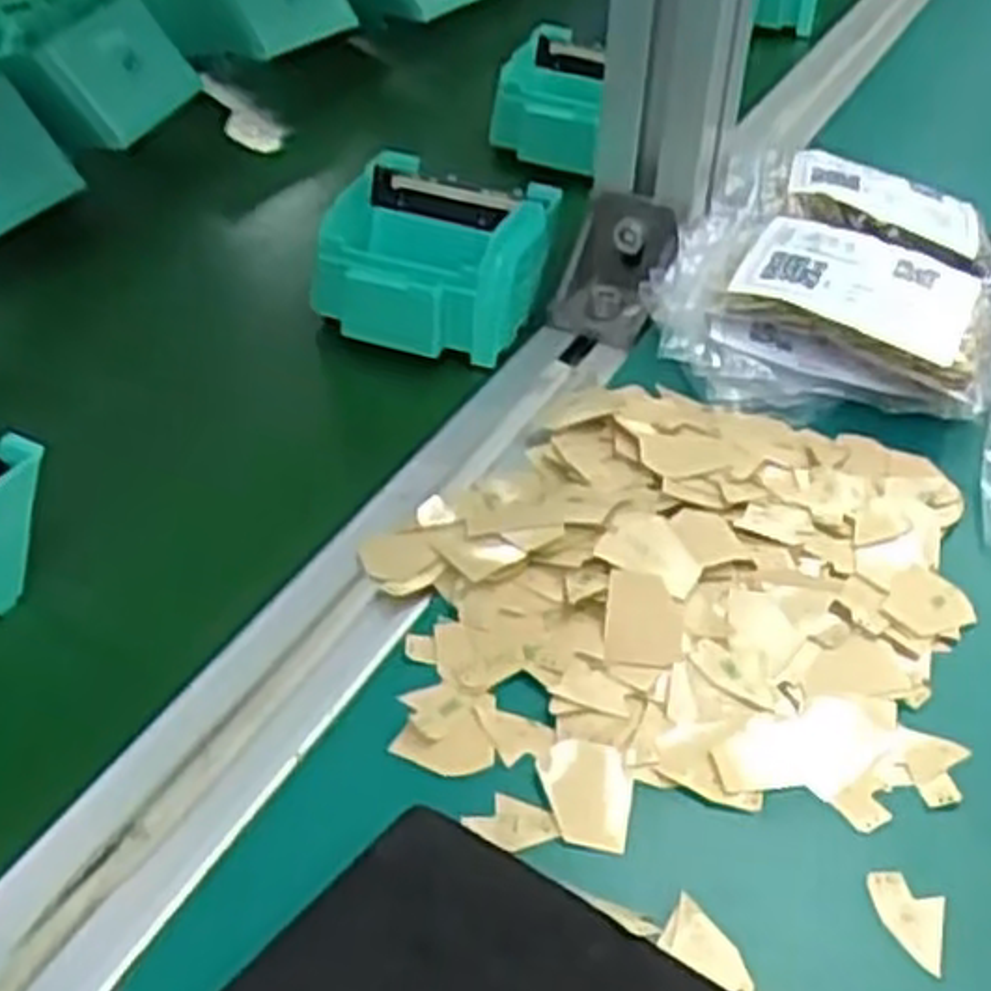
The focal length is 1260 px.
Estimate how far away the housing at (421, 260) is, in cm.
46.7
